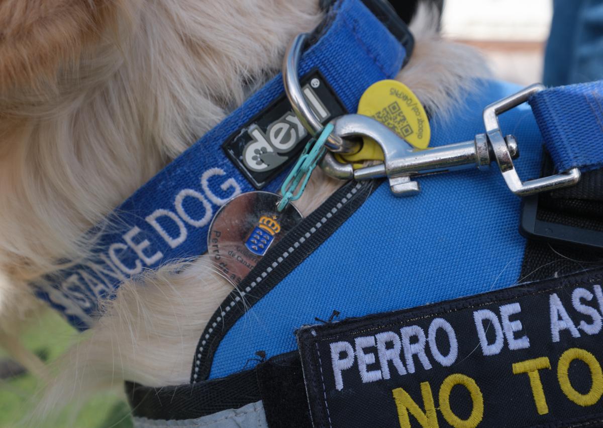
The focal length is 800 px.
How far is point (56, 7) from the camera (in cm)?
23.3
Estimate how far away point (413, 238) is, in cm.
25.7
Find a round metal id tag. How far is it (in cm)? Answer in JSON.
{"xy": [248, 231], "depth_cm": 26.6}
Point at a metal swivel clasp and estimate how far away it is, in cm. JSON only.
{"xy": [411, 156], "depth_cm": 25.7}
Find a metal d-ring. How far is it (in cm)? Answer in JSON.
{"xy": [301, 100], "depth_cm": 25.8}
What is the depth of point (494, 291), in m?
0.246
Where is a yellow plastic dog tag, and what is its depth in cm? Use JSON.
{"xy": [392, 116], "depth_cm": 27.0}
